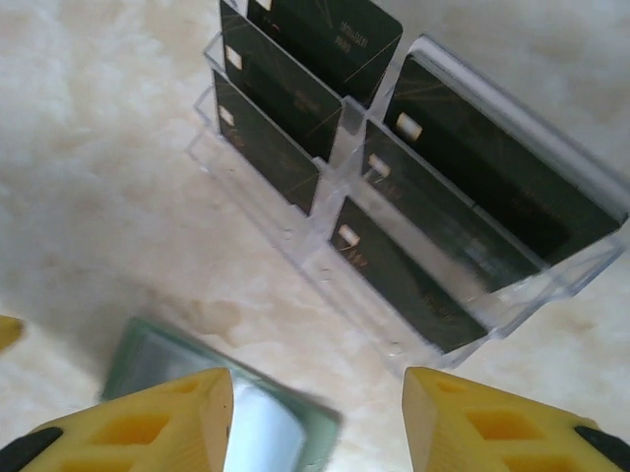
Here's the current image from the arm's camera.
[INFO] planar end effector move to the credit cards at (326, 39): Right: 0.5 centimeters / up: 7.8 centimeters.
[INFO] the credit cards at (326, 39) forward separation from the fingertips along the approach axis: 11.8 centimeters.
